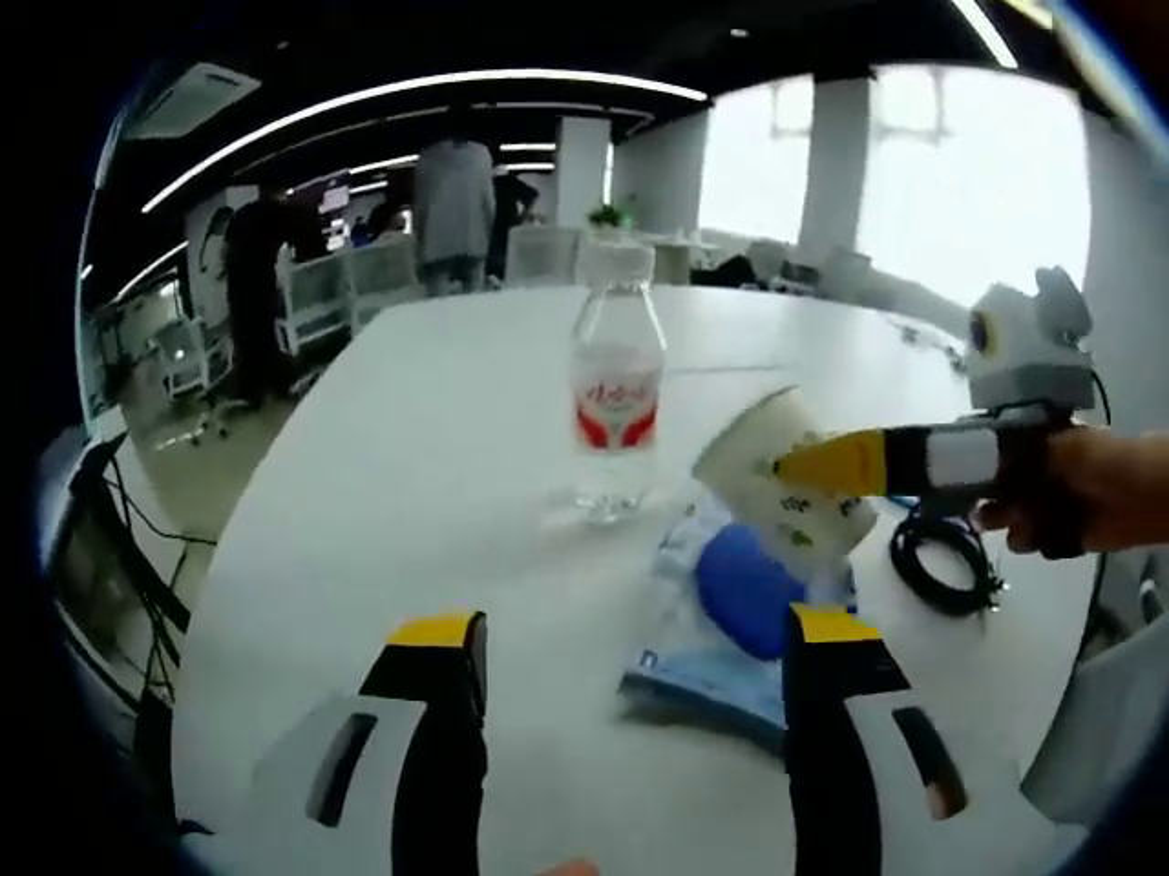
<question>I'm curious, is the bottle narrower than 65 millimeters?
1. Yes 2. No</question>
<answer>1. Yes</answer>
<question>i want the white paper cup located at (810, 528) where the bottle located at (618, 345) is. how far left/right, up/down and forward/back in camera terms?
1. 89 millimeters to the left / 91 millimeters down / 38 millimeters forward 2. 89 millimeters to the left / 91 millimeters up / 38 millimeters forward 3. 89 millimeters to the right / 91 millimeters up / 38 millimeters forward 4. 89 millimeters to the right / 91 millimeters down / 38 millimeters forward</question>
<answer>2. 89 millimeters to the left / 91 millimeters up / 38 millimeters forward</answer>
